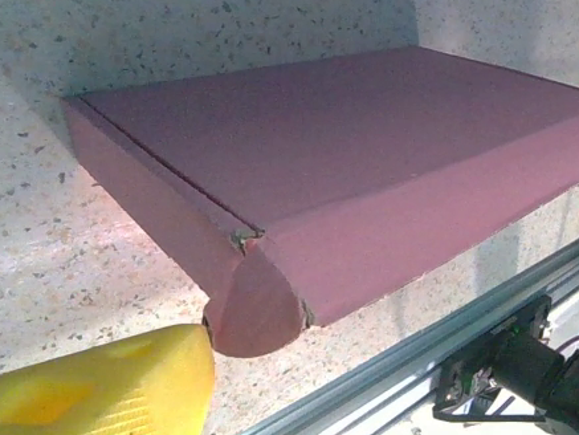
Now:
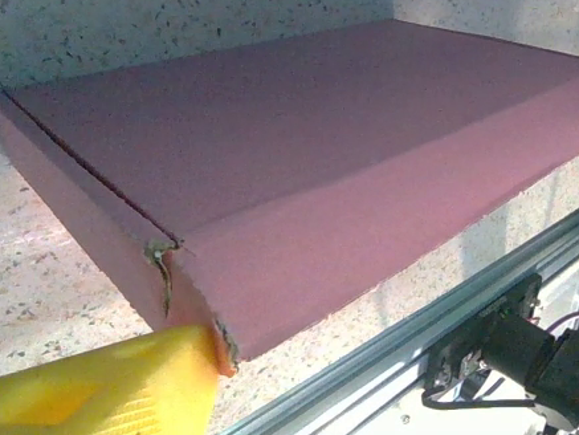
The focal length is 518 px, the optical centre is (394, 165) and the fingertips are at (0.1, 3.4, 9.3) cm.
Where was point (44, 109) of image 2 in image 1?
[120, 113]
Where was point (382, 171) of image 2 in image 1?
[427, 182]
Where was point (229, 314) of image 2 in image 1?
[306, 290]
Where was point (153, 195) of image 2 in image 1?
[231, 193]
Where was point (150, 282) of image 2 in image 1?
[231, 265]
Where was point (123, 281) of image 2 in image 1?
[199, 267]
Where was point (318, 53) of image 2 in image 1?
[356, 74]
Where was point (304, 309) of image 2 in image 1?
[364, 290]
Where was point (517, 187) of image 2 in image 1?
[536, 204]
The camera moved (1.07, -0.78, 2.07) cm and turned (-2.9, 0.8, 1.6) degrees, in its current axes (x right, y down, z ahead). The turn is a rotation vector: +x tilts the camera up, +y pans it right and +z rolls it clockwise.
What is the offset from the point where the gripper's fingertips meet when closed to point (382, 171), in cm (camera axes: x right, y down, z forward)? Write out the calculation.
Match in image 1: (427, 182)
Lens distortion: small
Corrected for the turn = (427, 182) rotated by (2.9, -0.8, -1.6) degrees = (420, 155)
Parallax in x = 420 - 382 = 38 px
Pixels from centre = 420 - 394 = 26 px
Depth = (focal length × move right - pixels from centre × move ahead) / parallax = (518 × 1.07 - 26 × 2.07) / 38 = (554.26 - 53.82) / 38 = 500.44 / 38 = 13.2 cm
Right of the camera = (x - centre x) × depth / focal length = (382 - 394) × 13.2 / 518 = -0.3 cm
Down from the camera = (y - centre y) × depth / focal length = (171 - 165) × 13.2 / 518 = 0.2 cm
From the fingertips = (right, down, depth) - fingertips = (-0.3, 0.2, 13.2) - (0.1, 3.4, 9.3) = (-0.4, -3.2, 3.9) cm
Between the fingers? no
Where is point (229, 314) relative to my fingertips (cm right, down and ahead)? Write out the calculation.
Match in image 1: (306, 290)
Lens distortion: small
Corrected for the turn = (306, 290) rotated by (2.9, -0.8, -1.6) degrees = (303, 265)
Parallax in x = 303 - 229 = 74 px
Pixels from centre = 303 - 394 = -91 px
Depth = (focal length × move right - pixels from centre × move ahead) / parallax = (518 × 1.07 - (-91) × 2.07) / 74 = (554.26 - (-188.37)) / 74 = 742.63 / 74 = 10.0 cm
Right of the camera = (x - centre x) × depth / focal length = (229 - 394) × 10.0 / 518 = -3.2 cm
Down from the camera = (y - centre y) × depth / focal length = (314 - 165) × 10.0 / 518 = 2.9 cm
From the fingertips = (right, down, depth) - fingertips = (-3.2, 2.9, 10.0) - (0.1, 3.4, 9.3) = (-3.3, -0.5, 0.7) cm
Between the fingers? maybe
